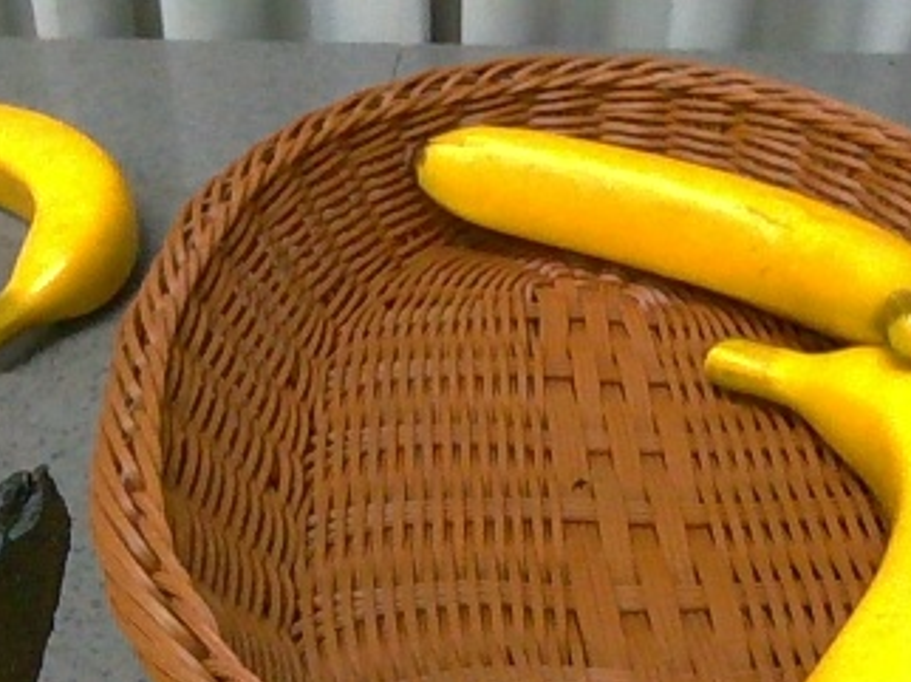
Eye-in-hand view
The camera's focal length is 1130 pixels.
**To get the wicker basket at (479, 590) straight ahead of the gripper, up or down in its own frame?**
down

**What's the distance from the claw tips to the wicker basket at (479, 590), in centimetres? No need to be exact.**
about 19 cm

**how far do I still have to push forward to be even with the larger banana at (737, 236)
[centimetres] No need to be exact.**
about 24 cm

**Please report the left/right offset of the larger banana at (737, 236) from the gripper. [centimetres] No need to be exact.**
right 10 cm

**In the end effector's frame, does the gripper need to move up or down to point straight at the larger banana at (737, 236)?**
down

